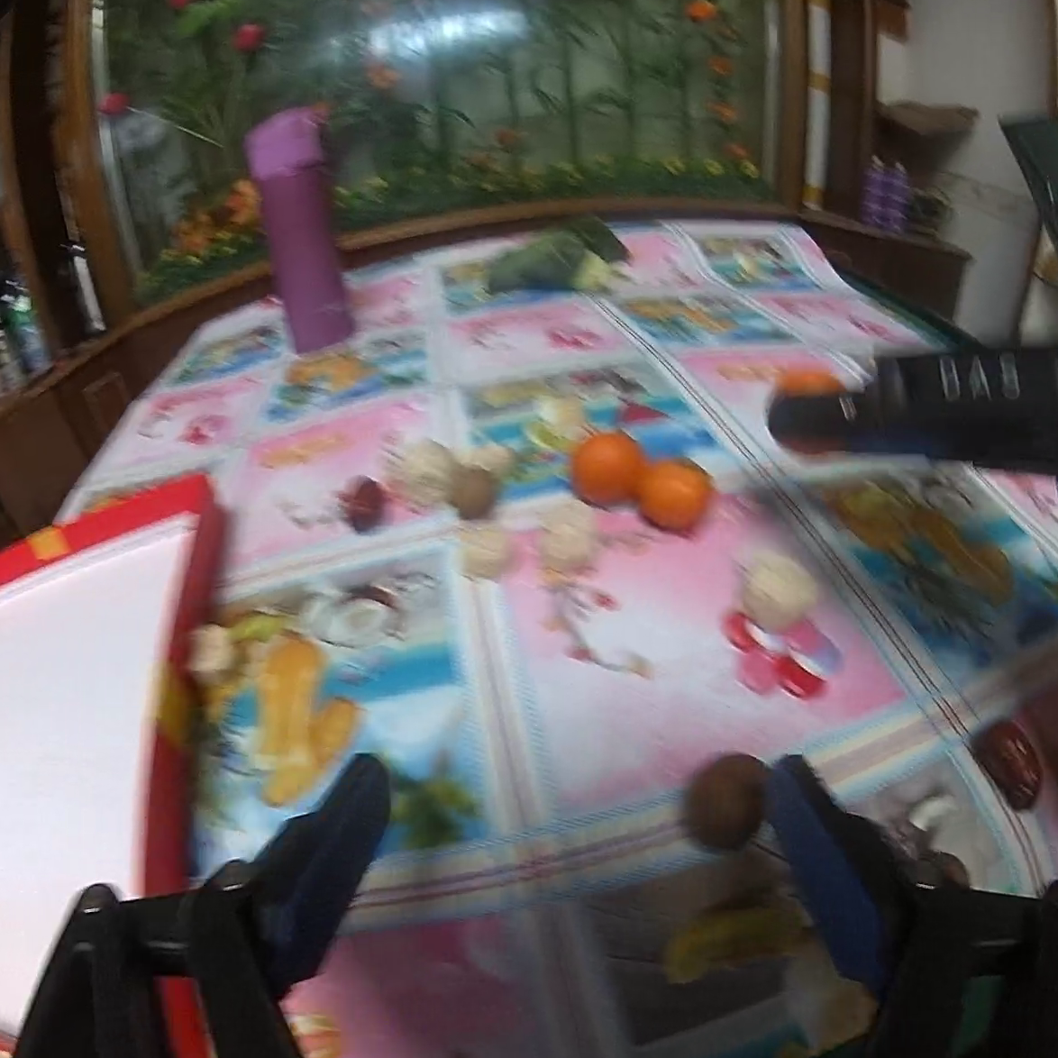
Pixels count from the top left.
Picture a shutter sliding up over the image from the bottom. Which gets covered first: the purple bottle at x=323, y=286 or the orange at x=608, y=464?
the orange
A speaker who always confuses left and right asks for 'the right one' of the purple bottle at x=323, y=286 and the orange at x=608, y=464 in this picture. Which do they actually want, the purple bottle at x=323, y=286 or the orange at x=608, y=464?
the purple bottle
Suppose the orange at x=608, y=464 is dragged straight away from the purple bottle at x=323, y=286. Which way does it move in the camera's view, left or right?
right
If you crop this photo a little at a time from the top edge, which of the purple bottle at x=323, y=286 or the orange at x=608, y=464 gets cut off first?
the purple bottle
